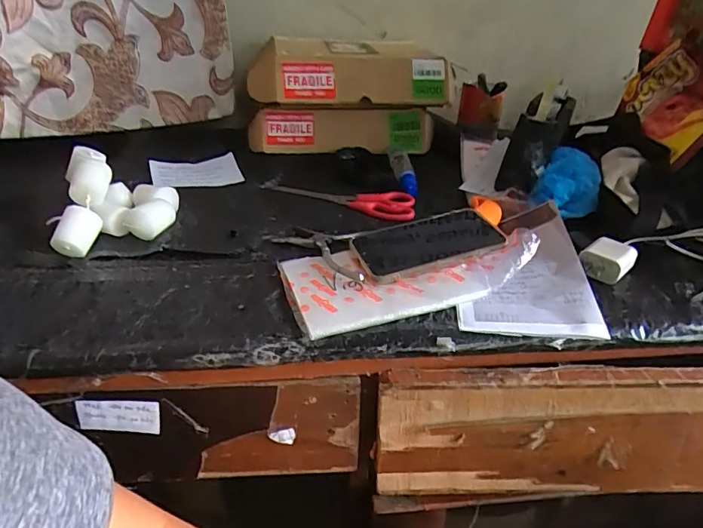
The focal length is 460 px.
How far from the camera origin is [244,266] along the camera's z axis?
0.485m

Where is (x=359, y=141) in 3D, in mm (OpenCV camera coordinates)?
(13, -208, 786)

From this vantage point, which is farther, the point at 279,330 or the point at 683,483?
the point at 683,483

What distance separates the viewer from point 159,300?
43.3cm

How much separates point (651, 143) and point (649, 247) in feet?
0.658

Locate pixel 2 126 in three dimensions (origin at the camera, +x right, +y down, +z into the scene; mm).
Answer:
(-516, -204, 686)

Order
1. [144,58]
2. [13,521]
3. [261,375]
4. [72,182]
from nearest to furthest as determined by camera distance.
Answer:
[13,521] → [261,375] → [72,182] → [144,58]

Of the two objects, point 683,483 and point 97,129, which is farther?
point 97,129

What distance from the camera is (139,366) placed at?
0.377 meters

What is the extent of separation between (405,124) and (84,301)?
52.5 cm

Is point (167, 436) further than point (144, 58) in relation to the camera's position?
No

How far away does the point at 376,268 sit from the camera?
45.6 cm

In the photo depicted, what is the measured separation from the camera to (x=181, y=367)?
380 mm

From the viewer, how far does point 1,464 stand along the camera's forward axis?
0.210 metres

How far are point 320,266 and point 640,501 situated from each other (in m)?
0.480

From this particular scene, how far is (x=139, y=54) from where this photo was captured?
69.6 cm

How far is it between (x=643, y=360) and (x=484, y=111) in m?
0.505

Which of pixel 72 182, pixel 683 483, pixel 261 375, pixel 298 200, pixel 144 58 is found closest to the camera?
pixel 261 375

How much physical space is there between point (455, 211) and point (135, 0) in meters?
0.536

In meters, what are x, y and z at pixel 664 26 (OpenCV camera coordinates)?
(0.489, -0.371, 0.725)

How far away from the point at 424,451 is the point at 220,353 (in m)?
0.207

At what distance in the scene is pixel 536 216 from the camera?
0.565 m

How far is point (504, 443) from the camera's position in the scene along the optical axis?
420mm
